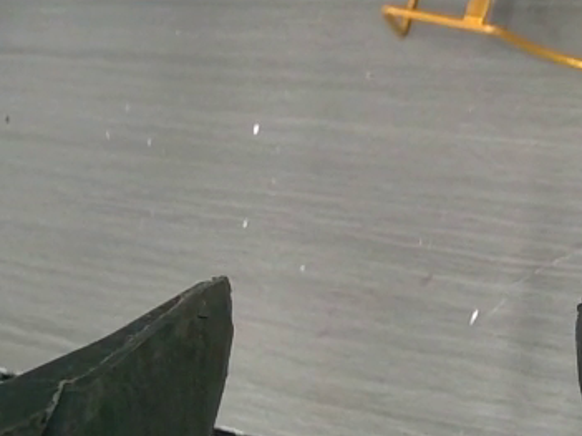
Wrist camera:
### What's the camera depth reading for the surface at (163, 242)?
0.497 meters

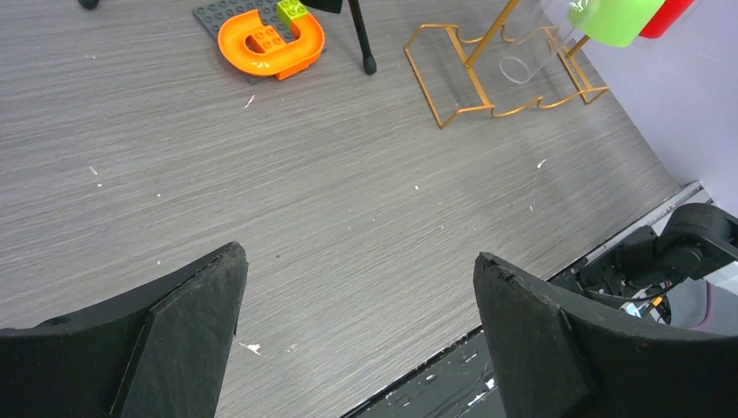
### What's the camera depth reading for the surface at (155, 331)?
0.083 meters

